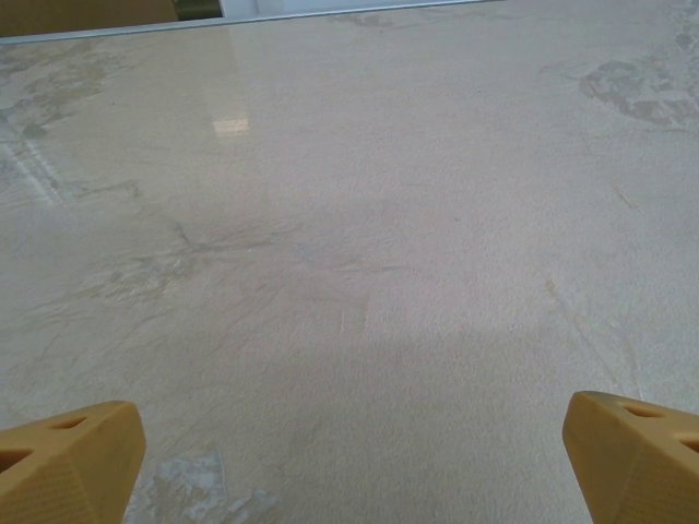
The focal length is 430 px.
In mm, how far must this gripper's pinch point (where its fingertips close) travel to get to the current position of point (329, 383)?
70

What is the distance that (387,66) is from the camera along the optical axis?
0.31 meters

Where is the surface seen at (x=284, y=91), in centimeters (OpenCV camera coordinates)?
(-4.1, -11.5, 29.0)

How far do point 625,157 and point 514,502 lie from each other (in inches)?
7.71

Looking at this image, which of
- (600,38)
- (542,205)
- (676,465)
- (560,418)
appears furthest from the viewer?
(600,38)

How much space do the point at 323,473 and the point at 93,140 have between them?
244 mm

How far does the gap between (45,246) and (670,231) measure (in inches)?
12.05

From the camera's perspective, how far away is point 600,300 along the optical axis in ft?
0.59

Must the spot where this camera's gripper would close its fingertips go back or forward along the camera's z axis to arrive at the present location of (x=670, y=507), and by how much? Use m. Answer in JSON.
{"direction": "back", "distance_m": 0.030}

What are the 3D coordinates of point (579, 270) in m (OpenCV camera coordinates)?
(0.105, 0.005, 0.190)

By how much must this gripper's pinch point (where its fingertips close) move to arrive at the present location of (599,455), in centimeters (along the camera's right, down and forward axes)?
(4.8, 0.3, -1.3)

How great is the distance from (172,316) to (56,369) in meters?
0.05

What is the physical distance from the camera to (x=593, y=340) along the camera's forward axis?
0.553 ft

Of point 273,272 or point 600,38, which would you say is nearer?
point 273,272

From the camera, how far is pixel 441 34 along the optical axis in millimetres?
332

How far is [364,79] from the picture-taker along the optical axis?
295 mm

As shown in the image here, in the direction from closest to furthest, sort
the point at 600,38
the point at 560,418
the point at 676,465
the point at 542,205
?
the point at 676,465
the point at 560,418
the point at 542,205
the point at 600,38

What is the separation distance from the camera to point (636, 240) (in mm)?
198

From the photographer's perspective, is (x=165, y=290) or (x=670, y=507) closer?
(x=670, y=507)

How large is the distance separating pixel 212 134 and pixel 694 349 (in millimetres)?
264

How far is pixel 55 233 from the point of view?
0.22 meters

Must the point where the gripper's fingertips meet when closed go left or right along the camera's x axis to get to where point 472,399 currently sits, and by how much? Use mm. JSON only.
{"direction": "right", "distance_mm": 46}

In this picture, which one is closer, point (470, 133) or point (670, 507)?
point (670, 507)

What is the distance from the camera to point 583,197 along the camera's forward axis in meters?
0.22

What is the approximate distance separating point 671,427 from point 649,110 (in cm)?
26.1

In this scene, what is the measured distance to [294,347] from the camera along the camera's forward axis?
0.17 m

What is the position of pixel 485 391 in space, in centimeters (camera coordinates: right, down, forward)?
(5.2, 4.9, 15.8)
